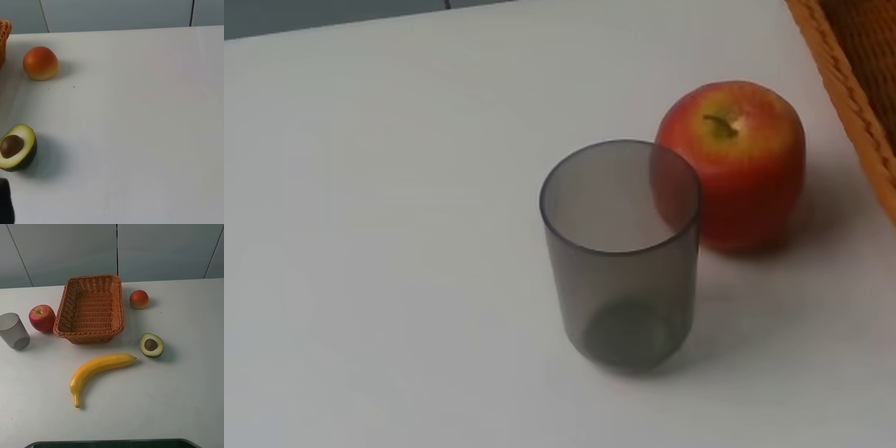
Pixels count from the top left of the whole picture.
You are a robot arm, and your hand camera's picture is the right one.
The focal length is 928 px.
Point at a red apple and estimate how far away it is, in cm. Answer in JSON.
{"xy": [732, 164], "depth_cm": 45.1}
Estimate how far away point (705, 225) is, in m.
0.48
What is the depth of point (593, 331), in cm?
43.0
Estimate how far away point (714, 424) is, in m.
0.43
